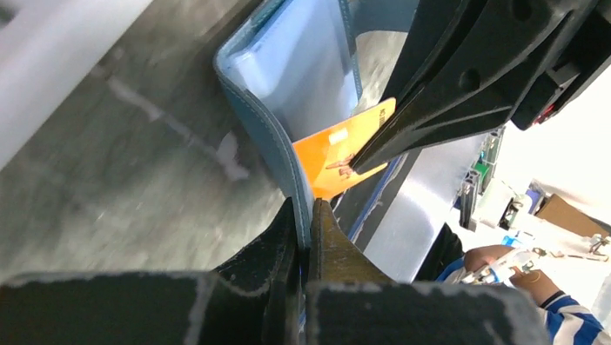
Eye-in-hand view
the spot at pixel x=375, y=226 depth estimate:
39 cm
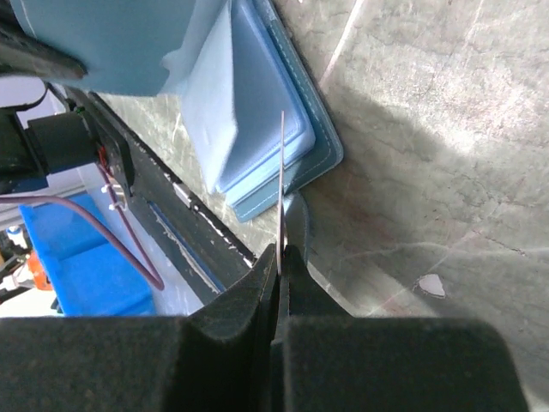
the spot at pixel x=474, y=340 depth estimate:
3 cm
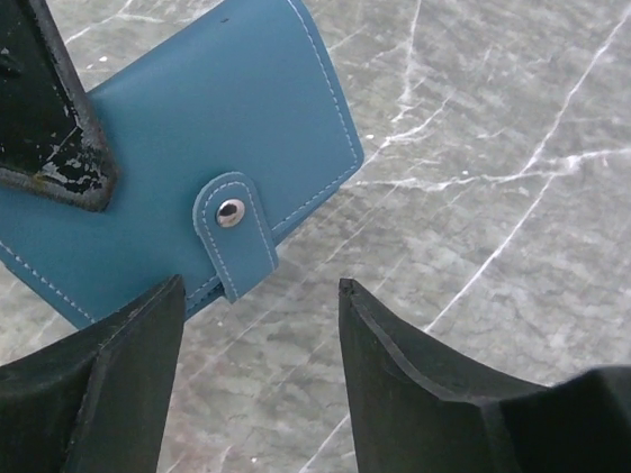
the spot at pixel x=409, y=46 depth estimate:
38 cm
